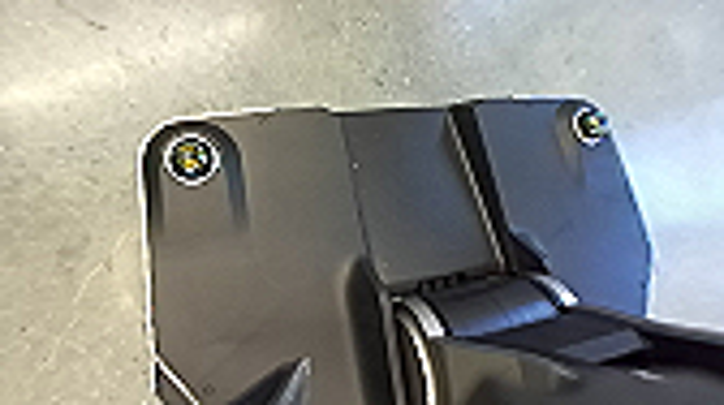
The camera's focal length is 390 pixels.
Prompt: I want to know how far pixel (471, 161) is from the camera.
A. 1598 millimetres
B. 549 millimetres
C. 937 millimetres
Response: B. 549 millimetres

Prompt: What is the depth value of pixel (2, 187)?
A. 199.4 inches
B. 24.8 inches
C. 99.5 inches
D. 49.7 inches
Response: B. 24.8 inches

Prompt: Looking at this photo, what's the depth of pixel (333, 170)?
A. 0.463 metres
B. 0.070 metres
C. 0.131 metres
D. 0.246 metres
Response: A. 0.463 metres

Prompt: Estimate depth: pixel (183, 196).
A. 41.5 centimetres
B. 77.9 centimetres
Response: A. 41.5 centimetres

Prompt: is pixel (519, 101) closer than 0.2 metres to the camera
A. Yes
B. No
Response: B. No

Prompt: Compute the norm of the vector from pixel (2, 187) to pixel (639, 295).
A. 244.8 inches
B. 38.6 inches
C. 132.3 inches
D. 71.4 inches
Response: B. 38.6 inches

